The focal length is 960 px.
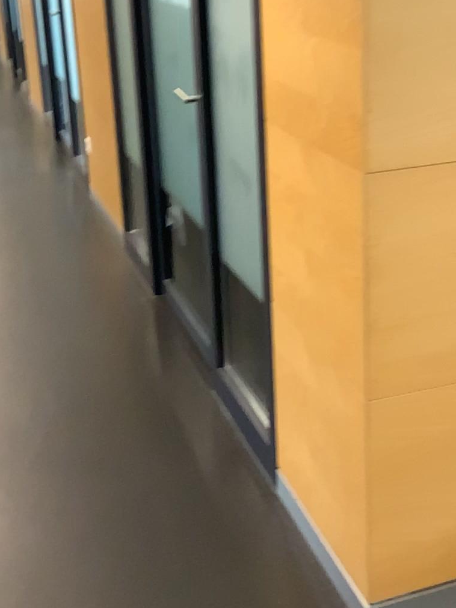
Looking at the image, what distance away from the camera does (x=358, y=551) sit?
2292 mm

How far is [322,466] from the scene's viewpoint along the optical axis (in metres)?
2.42

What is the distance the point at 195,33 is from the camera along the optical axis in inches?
120

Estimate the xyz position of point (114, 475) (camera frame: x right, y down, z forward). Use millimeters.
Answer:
(-328, 492, 2879)

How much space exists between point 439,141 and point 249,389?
4.88 ft

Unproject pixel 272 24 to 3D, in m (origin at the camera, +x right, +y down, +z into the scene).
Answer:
(0.11, -0.68, 2.26)

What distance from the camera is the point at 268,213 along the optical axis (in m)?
2.53

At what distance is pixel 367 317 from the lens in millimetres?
2037

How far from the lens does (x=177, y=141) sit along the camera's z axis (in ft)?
12.0

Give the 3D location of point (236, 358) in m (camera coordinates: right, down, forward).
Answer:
(0.03, 0.18, 3.29)

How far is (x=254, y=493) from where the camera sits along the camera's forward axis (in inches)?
108

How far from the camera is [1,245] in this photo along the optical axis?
4.72 m

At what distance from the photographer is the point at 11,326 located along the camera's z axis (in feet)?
12.7
